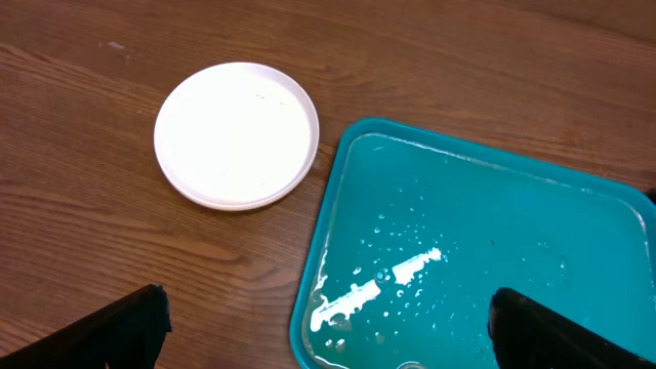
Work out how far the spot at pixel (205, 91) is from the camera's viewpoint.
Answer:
16.1in or so.
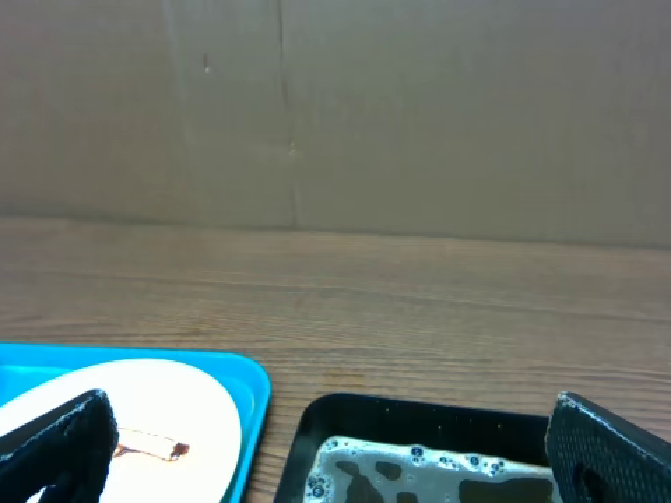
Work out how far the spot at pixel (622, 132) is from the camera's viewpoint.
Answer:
20.6in or so.
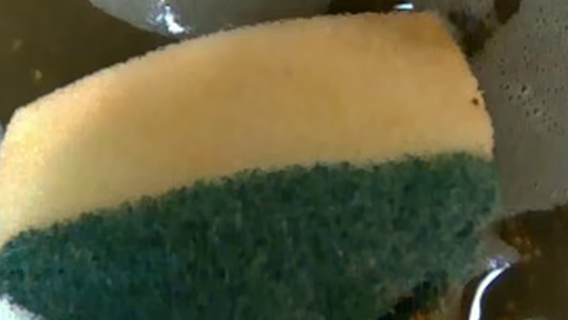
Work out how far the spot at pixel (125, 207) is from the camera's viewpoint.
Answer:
3.3in or so.
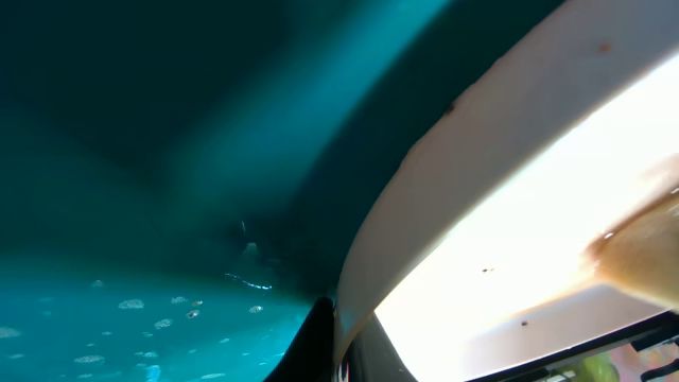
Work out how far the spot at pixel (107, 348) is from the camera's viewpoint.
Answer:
3.4in or so.
